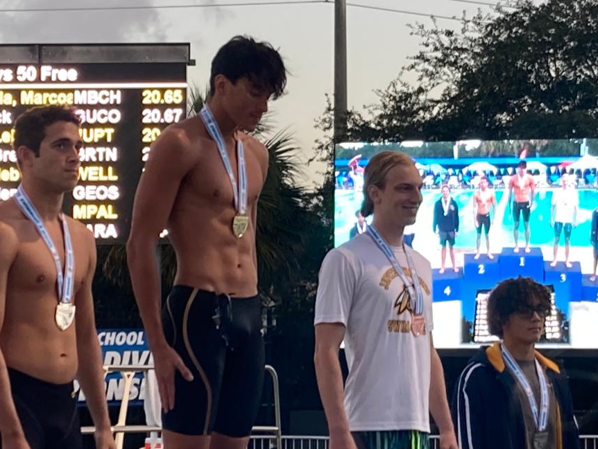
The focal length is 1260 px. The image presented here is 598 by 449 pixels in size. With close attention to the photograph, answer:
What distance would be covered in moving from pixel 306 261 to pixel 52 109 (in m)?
18.0

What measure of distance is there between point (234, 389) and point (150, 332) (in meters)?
0.34

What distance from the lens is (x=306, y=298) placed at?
22150 millimetres

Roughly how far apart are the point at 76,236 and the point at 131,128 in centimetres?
883

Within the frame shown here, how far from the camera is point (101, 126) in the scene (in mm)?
13051

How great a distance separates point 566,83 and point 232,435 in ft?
68.2

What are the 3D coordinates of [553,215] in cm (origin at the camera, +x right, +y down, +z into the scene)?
(367, -13, 1806)

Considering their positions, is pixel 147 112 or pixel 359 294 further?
pixel 147 112

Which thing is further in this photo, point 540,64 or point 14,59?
point 540,64

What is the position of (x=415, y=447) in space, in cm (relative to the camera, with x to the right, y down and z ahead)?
(40, 76, 427)

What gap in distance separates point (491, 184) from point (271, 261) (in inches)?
134

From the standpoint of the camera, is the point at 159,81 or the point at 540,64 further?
the point at 540,64

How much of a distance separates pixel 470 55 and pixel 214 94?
20.4m

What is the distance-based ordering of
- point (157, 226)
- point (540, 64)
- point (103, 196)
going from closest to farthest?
point (157, 226) → point (103, 196) → point (540, 64)

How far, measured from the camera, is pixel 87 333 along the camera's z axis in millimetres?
4291

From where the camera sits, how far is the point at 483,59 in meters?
23.9

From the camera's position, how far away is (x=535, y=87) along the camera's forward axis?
23.8 m

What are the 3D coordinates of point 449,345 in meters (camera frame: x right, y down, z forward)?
(2.17, 1.75, 18.11)

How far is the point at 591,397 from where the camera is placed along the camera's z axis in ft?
65.3

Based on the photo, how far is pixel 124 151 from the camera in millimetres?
12961

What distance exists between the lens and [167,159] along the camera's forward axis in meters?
3.92

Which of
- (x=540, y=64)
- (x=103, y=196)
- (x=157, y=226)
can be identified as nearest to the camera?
(x=157, y=226)

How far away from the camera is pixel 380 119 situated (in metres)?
23.6
